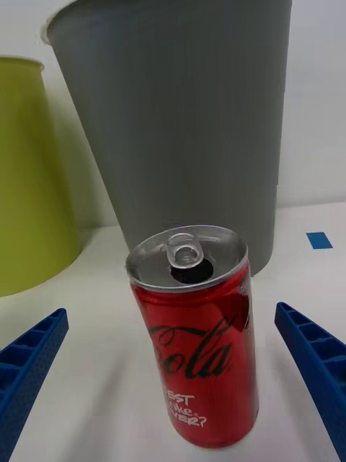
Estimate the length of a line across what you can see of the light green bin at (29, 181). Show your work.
Real span ~ 24.8 cm
Edge pixels: (40, 63), (40, 284)
Span in the image = 284 - 63 = 221 px
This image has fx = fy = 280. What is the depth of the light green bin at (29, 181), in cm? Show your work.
Distance from the camera = focal length * real span / span in the image = 280 * 24.8 / 221 = 31.4 cm
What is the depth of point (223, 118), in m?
0.20
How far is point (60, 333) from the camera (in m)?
0.14
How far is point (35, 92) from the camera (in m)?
0.30
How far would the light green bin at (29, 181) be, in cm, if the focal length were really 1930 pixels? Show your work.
Distance from the camera = focal length * real span / span in the image = 1930 * 24.8 / 221 = 216.6 cm
